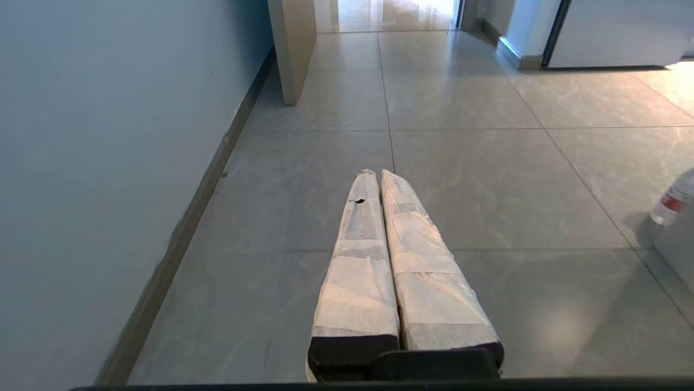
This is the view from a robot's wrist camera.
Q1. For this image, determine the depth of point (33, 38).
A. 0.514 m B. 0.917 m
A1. A

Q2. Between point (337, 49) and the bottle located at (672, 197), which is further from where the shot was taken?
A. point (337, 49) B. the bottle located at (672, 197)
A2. A

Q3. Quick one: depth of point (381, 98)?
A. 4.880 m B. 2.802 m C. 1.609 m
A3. C

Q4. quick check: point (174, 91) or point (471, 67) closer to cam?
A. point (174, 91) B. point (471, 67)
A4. A

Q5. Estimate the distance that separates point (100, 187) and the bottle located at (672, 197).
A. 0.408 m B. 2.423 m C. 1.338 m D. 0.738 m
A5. C

